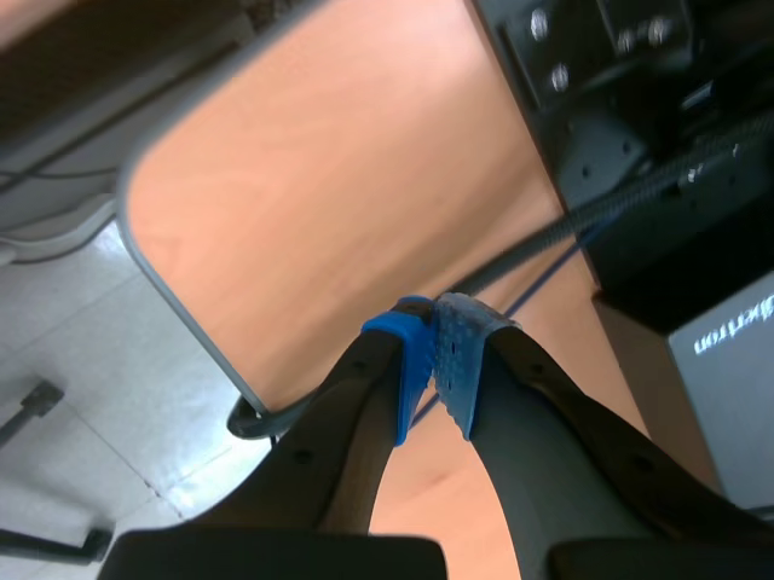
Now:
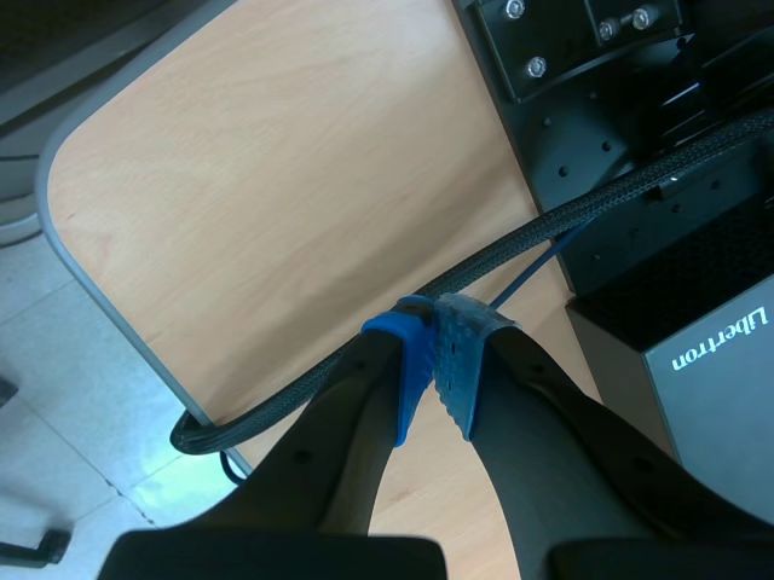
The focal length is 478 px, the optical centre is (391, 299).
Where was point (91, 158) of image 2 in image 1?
[164, 172]
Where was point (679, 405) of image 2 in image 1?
[701, 386]
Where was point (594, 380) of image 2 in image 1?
[620, 366]
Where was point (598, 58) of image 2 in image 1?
[616, 68]
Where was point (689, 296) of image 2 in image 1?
[709, 284]
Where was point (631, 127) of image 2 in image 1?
[649, 129]
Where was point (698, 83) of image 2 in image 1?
[710, 87]
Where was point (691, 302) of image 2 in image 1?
[710, 290]
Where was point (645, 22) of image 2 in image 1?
[658, 39]
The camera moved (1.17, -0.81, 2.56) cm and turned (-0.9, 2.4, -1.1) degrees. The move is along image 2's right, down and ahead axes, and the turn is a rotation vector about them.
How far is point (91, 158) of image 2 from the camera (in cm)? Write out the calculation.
In image 1: (164, 172)
Lens distortion: small
With the camera's turn undone = (164, 172) rotated by (0.9, -2.4, 1.1) degrees = (141, 156)
Shift in x = 141 − 91 = 50 px
Pixels from centre = 141 − 391 = -250 px
Depth = (focal length × move right − pixels from centre × move ahead) ÷ shift = (478 × 1.17 − (-250) × 2.56) ÷ 50 = (559.26 − (-640)) ÷ 50 = 1199.26 ÷ 50 = 24.0 cm
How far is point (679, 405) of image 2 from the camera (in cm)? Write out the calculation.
In image 1: (701, 386)
Lens distortion: small
With the camera's turn undone = (701, 386) rotated by (0.9, -2.4, 1.1) degrees = (671, 382)
Shift in y = 382 − 405 = -23 px
Pixels from centre = 382 − 299 = 83 px
Depth = (focal length × move down − pixels from centre × move ahead) ÷ shift = (478 × (-0.81) − 83 × 2.56) ÷ (-23) = (-387.18 − 212.48) ÷ (-23) = -599.66 ÷ (-23) = 26.1 cm
